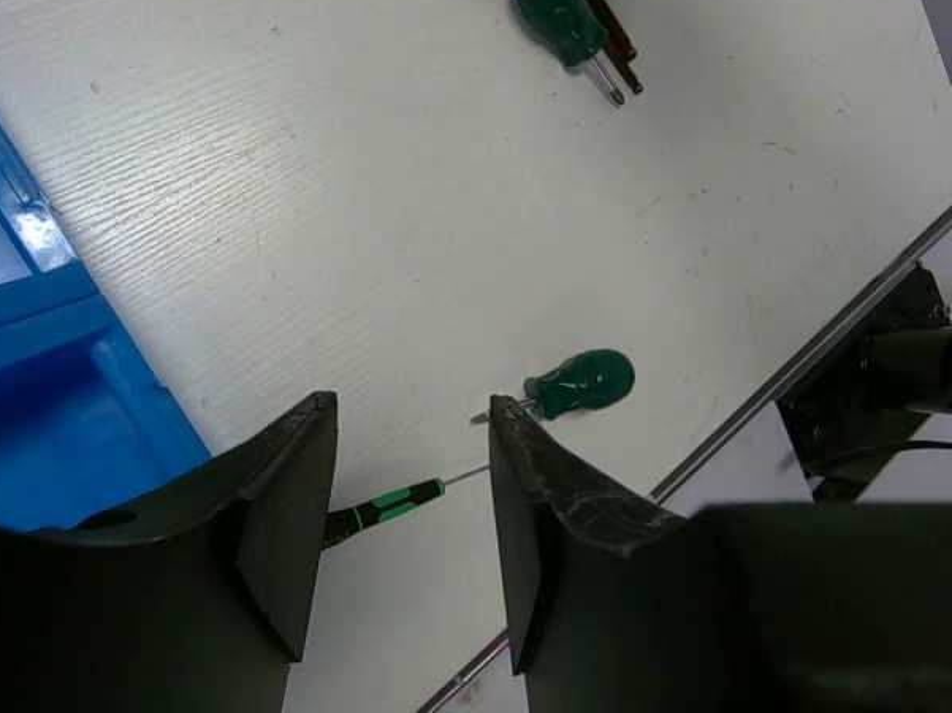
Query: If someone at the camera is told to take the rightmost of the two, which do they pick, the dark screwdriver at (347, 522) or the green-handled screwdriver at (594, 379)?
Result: the green-handled screwdriver
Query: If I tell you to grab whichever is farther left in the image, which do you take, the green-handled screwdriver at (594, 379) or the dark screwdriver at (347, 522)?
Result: the dark screwdriver
